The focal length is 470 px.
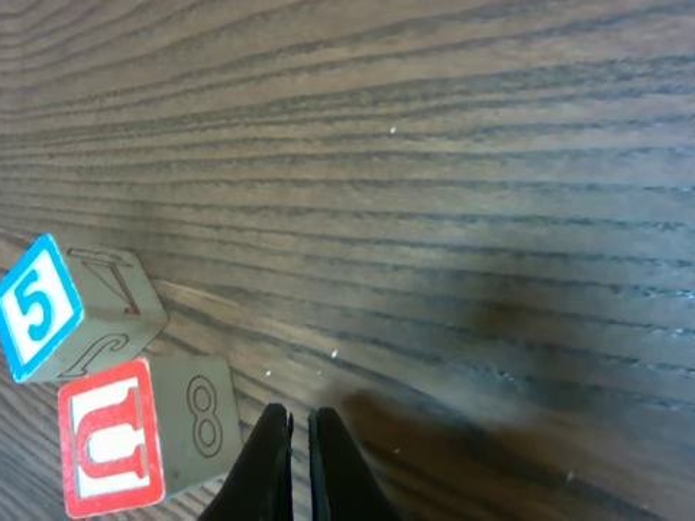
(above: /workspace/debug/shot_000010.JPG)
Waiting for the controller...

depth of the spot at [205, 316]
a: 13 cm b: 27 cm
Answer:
a: 13 cm
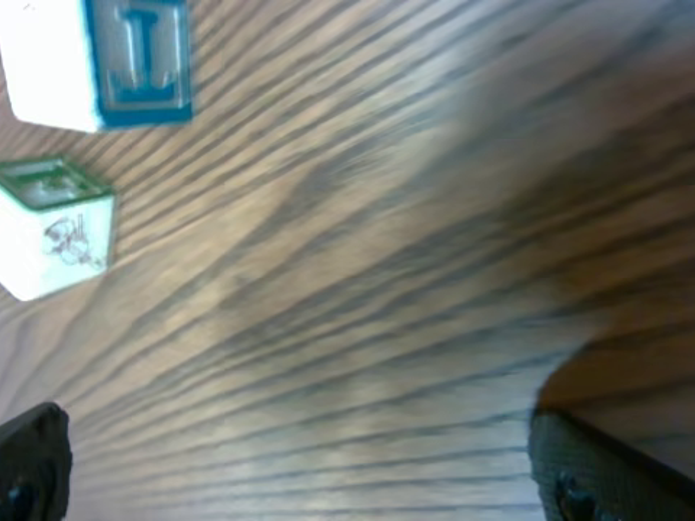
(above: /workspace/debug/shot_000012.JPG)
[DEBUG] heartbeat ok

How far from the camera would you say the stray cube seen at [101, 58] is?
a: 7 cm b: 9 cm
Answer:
b: 9 cm
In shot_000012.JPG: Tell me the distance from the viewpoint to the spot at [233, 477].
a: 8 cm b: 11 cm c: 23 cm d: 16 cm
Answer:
d: 16 cm
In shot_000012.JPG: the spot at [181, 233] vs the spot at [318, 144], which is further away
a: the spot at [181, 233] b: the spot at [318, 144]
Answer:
a: the spot at [181, 233]
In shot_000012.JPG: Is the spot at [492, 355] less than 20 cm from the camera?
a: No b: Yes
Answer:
b: Yes
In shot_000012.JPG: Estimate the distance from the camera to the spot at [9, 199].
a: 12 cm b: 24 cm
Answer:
a: 12 cm
